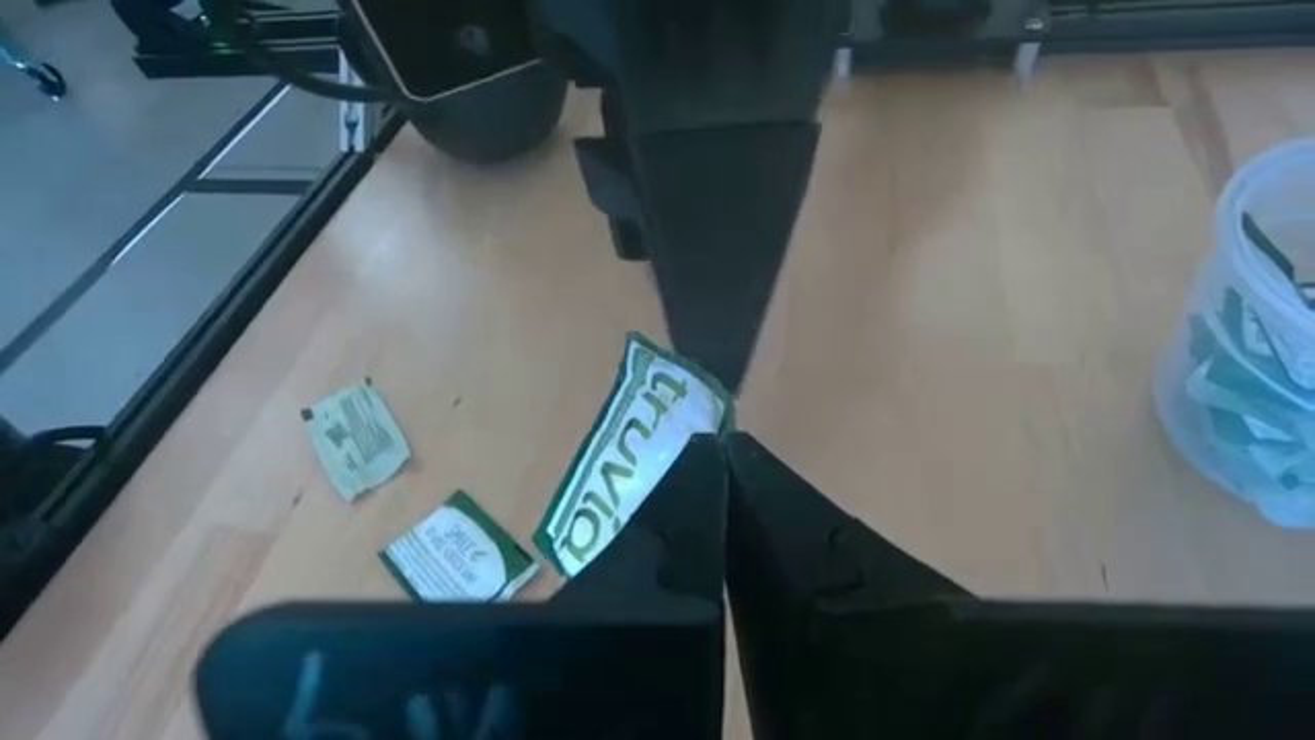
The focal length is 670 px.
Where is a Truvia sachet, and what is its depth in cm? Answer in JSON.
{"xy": [623, 463], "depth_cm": 12.6}
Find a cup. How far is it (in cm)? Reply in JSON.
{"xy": [1254, 327], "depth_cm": 18.5}
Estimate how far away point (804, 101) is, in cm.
11.2
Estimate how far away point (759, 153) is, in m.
0.11
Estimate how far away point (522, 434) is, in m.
0.28
